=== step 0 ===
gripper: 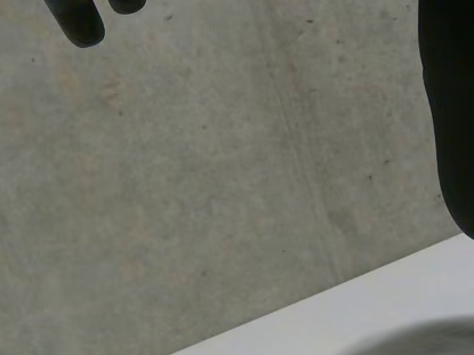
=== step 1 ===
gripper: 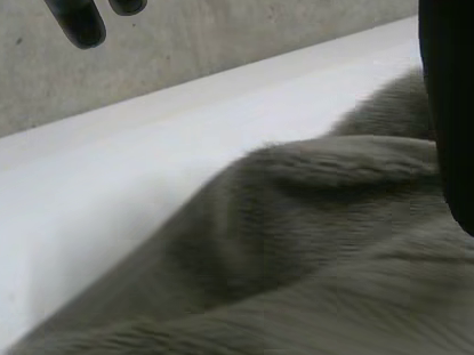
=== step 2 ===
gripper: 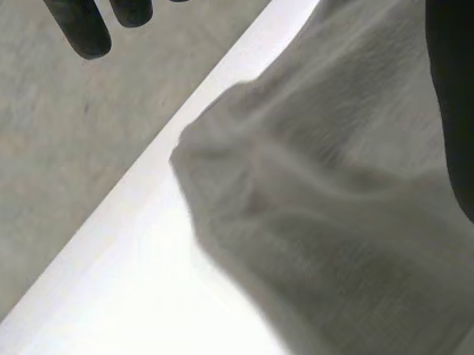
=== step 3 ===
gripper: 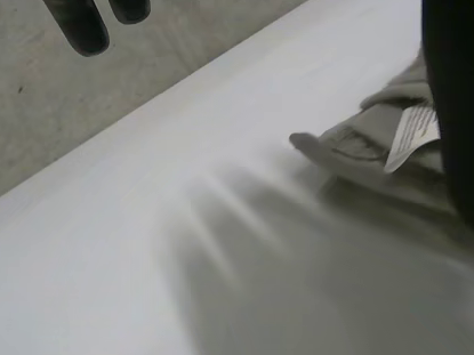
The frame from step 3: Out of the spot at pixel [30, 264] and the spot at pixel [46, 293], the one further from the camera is the spot at pixel [30, 264].
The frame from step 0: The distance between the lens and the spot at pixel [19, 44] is 0.639 m.
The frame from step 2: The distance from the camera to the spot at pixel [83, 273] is 0.528 m.
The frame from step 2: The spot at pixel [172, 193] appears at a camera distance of 0.478 m.
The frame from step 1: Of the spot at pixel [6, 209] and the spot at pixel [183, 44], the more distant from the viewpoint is the spot at pixel [183, 44].
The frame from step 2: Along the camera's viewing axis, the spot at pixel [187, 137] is 0.560 m out.
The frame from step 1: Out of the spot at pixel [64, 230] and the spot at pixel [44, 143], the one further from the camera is the spot at pixel [44, 143].
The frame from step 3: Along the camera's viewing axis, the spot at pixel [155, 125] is 0.491 m out.
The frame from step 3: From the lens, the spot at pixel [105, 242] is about 0.300 m away.
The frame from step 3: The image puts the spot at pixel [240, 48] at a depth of 0.618 m.
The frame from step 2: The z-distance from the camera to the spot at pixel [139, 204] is 0.529 m.
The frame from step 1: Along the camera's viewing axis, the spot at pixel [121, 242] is 0.234 m out.
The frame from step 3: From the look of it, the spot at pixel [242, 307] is 0.180 m from the camera.
